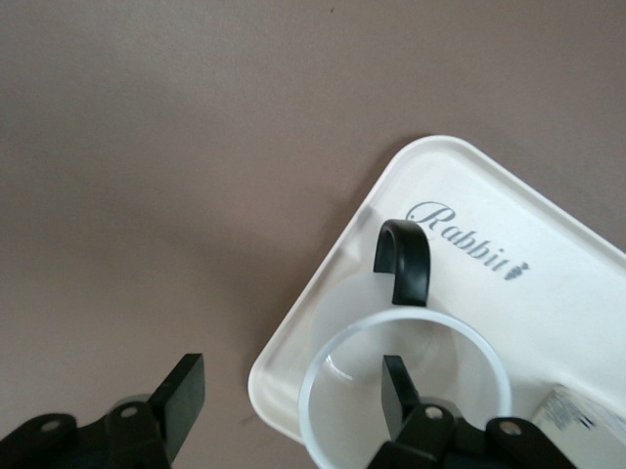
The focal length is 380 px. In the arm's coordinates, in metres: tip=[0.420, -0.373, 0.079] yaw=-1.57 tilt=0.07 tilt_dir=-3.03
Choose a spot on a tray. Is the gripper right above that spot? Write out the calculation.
Tray: at (522, 273)
Spot straight below the gripper: (299, 314)
Offset right in the image ≈ 0.146 m
Offset up in the image ≈ 0.024 m
Image right, in the arm's axes = (cos(yaw), sin(yaw)) = (cos(-1.57), sin(-1.57)) = (0.001, -1.000)
Image up, in the arm's axes = (-sin(yaw), cos(yaw)) = (1.000, 0.001)
Move = offset right × image right + offset up × image up = 0.146 × (0.001, -1.000) + 0.024 × (1.000, 0.001) = (0.024, -0.146) m
Target = tip + move = (0.420, -0.373) + (0.024, -0.146) = (0.444, -0.519) m
Length of the move = √(0.024² + (-0.146)²) = 0.148 m
Lined up (within 0.02 m)? 0.148 ≥ 0.02, so no
